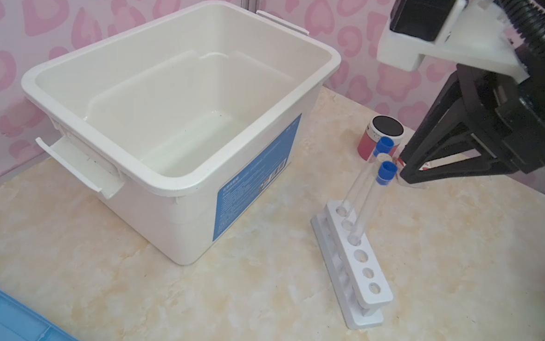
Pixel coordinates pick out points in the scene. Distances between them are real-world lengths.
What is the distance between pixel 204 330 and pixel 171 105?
32.9 centimetres

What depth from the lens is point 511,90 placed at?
0.215 meters

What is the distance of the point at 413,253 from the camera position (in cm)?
45.9

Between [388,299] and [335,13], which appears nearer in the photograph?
[388,299]

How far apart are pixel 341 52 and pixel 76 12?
0.527 meters

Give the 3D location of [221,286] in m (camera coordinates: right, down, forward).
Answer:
(-0.066, 0.138, 0.373)

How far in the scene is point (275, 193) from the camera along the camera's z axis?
19.52 inches

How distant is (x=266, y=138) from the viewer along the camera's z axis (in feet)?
1.205

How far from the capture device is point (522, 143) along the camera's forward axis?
8.65 inches

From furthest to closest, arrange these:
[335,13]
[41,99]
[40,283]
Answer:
[335,13], [40,283], [41,99]

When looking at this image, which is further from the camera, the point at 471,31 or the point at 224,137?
the point at 224,137

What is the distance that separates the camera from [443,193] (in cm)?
55.9

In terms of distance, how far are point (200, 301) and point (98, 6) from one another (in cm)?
44.8

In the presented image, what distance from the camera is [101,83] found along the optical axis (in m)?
0.391

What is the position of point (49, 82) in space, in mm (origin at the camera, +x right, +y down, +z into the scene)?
(-244, -88, 333)

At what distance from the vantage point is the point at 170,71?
48.0cm

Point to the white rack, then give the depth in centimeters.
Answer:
[362, 318], 36.4 centimeters

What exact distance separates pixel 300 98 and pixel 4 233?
0.408m
